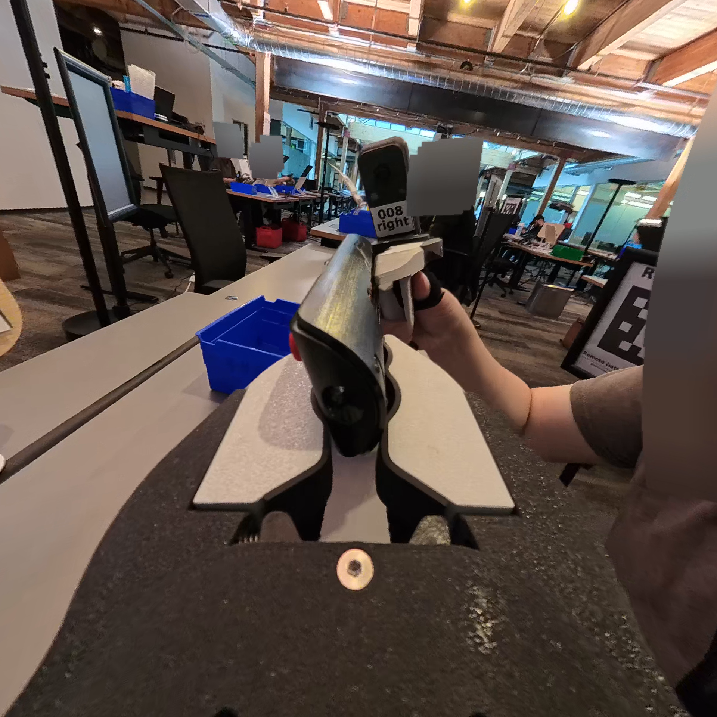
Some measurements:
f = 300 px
Looking from the camera, how much further away is the spot at pixel (34, 389) than the spot at pixel (322, 302)? (Unit: mm)

337

Tell me: the grey table located at (112, 362) or the long black plastic remote located at (341, 372), which is nearer the camera?

long black plastic remote

What's the camera depth reading for the spot at pixel (359, 347)? (Unit: mm)

72

